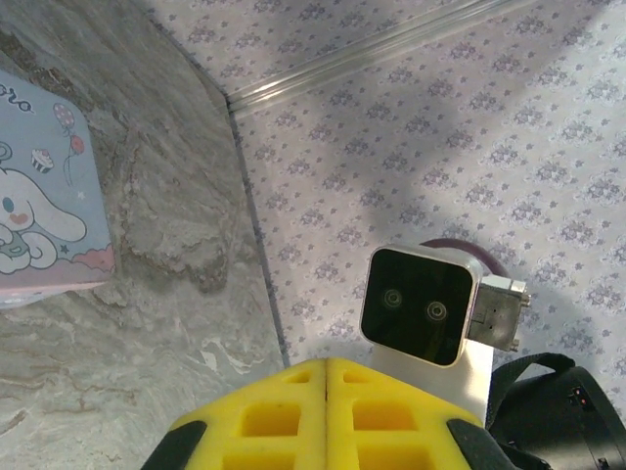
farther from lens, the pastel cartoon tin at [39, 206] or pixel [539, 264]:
pixel [539, 264]
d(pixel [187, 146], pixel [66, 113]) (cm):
32.0
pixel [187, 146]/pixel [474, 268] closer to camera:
pixel [474, 268]
